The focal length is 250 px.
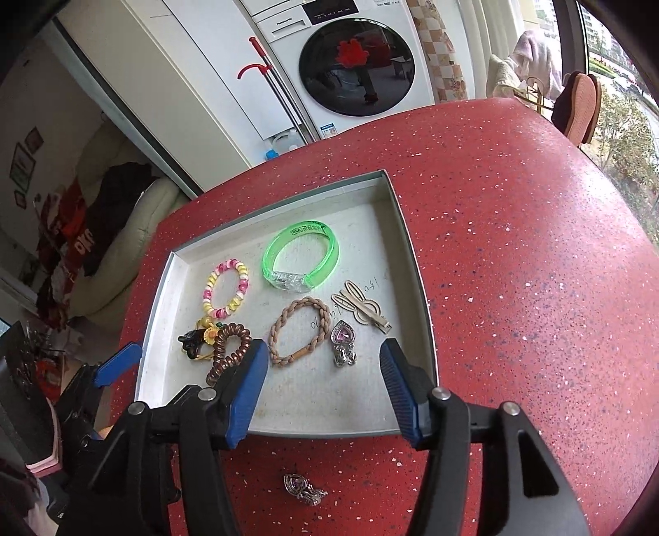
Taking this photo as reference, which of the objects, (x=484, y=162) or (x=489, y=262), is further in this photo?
(x=484, y=162)

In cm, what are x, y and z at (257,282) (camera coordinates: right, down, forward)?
(-6.4, 0.1, 24.6)

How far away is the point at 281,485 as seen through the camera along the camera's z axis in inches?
5.70

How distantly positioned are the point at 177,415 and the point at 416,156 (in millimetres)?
311

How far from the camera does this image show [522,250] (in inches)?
6.22

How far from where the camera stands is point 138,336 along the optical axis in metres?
0.313

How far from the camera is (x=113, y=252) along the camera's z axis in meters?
0.793

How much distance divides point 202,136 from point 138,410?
3.225ft

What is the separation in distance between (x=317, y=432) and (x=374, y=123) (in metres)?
0.394

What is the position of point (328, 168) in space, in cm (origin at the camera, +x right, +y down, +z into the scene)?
(0.7, -14.6, 30.4)

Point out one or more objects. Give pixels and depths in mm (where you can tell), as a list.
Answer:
- brown spiral hair tie [229,351]
- tan rabbit clip [363,307]: 185 mm
- braided tan bracelet [300,332]
- heart pendant charm [344,342]: 177 mm
- green bangle [301,260]
- red table [515,248]: 162 mm

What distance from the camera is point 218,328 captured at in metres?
0.227

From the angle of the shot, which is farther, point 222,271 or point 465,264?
point 222,271

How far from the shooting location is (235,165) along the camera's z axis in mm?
892

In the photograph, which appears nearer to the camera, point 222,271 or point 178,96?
point 222,271

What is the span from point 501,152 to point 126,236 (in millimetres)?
1111

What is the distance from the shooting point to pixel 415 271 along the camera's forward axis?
0.511 feet

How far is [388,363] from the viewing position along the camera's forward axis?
10.3cm
